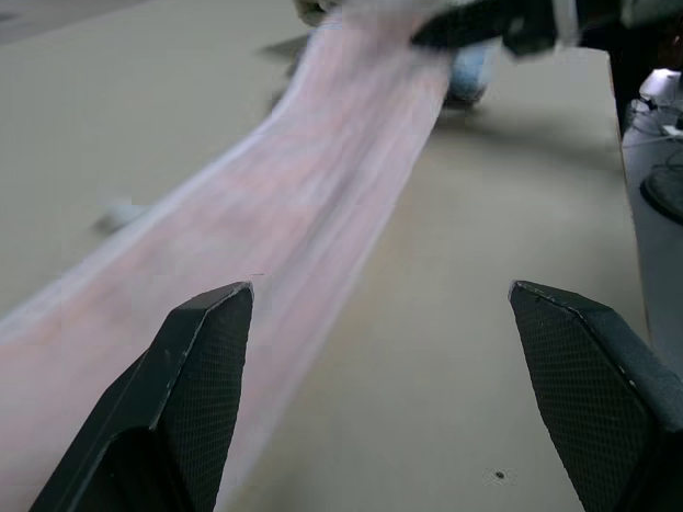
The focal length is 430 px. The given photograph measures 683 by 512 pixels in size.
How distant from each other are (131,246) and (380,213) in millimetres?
132

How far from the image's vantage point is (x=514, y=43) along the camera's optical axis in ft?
0.934

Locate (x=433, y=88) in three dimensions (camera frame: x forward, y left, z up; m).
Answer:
(0.327, -0.070, 0.127)

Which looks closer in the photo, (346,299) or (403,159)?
(346,299)

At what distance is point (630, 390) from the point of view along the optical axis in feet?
0.199

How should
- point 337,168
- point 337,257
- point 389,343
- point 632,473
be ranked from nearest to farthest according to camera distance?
1. point 632,473
2. point 389,343
3. point 337,257
4. point 337,168

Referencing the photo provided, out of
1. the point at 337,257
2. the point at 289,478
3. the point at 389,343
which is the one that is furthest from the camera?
the point at 337,257

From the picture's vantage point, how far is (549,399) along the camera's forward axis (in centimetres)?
8.5

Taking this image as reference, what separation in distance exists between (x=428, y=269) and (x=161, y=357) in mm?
165

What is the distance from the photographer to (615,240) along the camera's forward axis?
246 millimetres

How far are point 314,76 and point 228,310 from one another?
28.0 centimetres

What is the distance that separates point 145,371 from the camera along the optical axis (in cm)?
6.4

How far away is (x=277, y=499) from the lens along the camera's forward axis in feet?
0.381

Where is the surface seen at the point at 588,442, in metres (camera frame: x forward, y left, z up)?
(0.071, -0.041, -0.031)

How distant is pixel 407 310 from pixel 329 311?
35mm

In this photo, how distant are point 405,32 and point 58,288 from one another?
0.924ft

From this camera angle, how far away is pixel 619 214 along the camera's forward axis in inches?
10.47

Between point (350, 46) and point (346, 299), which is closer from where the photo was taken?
point (346, 299)

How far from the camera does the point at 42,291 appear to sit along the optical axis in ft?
0.628

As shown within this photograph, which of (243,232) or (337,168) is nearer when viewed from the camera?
(243,232)

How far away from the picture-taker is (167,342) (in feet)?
0.224

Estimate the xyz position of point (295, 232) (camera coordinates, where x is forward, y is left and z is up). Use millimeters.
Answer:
(228, 24, 12)

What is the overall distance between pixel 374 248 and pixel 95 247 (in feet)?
0.457
